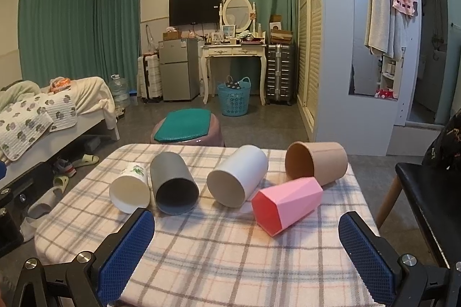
In this photo, the way the pink faceted cup at (286, 205) must go, left or right, to reach the grey plastic cylindrical cup at (173, 187) is left.
From the camera's view, relative to the tan cup at (316, 164), the grey plastic cylindrical cup at (173, 187) is on the left.
direction to move the plain white cylindrical cup at (237, 180) to reach the tan cup at (316, 164), left or right: right
